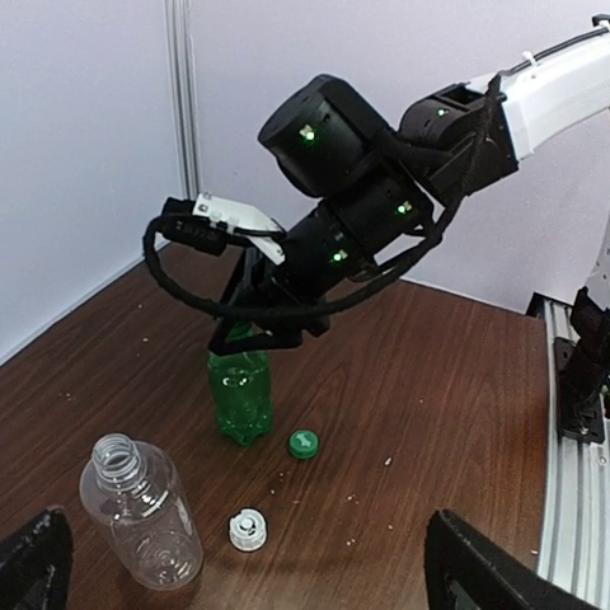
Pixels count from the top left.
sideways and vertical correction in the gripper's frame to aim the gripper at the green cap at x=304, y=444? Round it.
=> Right: 2 inches / down: 8 inches
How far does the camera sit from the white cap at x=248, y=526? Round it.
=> Approx. 13 inches
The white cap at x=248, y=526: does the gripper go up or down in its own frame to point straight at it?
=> Down
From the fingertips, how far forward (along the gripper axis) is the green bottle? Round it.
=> Approx. 10 inches
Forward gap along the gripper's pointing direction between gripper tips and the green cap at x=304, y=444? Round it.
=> Approx. 11 inches
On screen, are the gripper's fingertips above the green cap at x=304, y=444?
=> No
